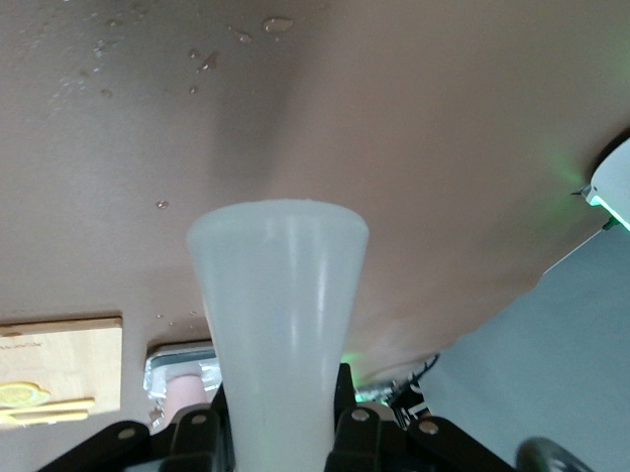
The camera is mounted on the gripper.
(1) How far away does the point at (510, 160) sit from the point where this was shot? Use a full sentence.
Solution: Measured from the camera, the point at (510, 160) is 46.3 cm away.
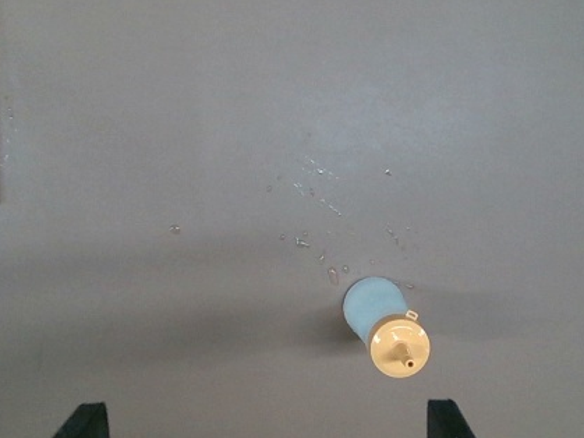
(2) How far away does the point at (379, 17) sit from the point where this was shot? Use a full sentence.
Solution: Measured from the camera, the point at (379, 17) is 60.6 cm away.
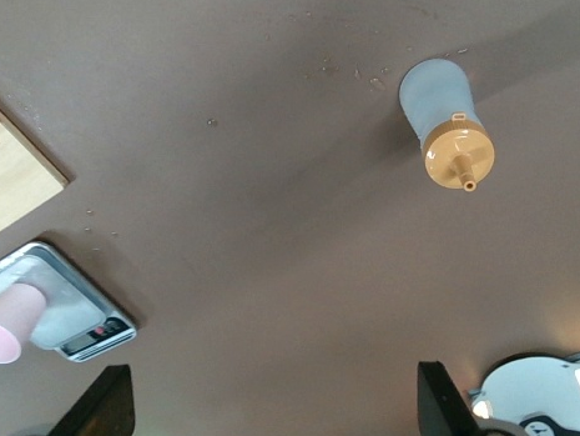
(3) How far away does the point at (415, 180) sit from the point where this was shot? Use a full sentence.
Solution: Measured from the camera, the point at (415, 180) is 56.2 cm away.
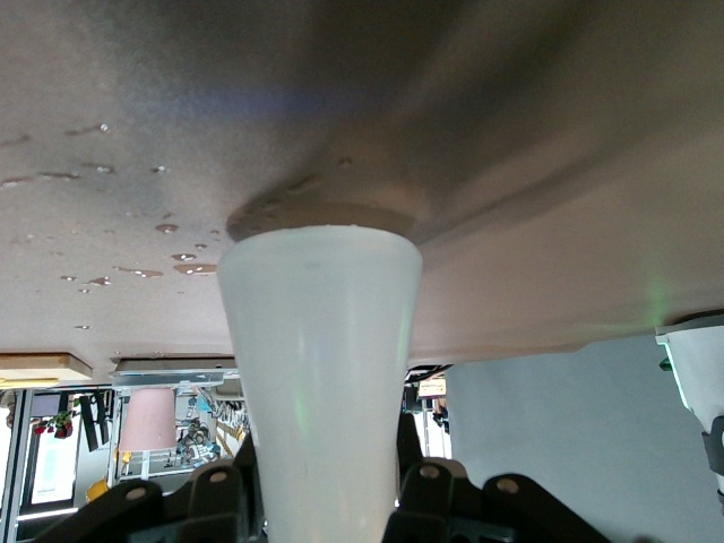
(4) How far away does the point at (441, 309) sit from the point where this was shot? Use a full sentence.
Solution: Measured from the camera, the point at (441, 309) is 30.9 cm away.
